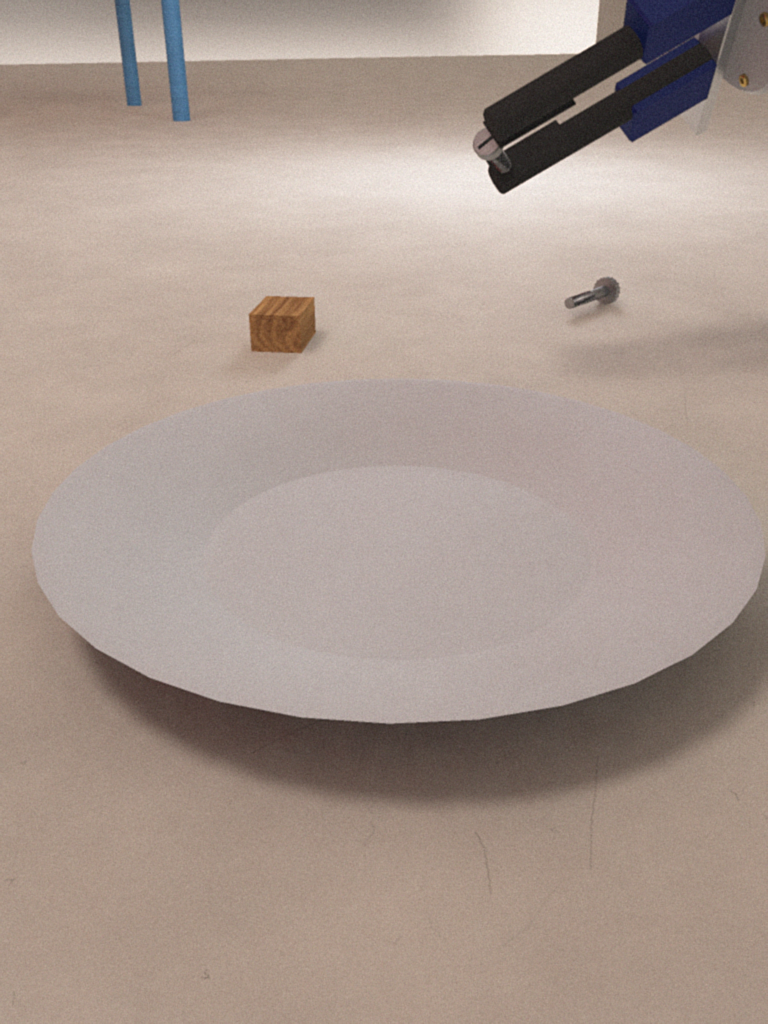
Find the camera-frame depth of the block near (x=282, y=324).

42.5 cm

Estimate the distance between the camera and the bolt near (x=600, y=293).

49.2 cm

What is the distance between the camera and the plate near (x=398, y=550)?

26.0 cm

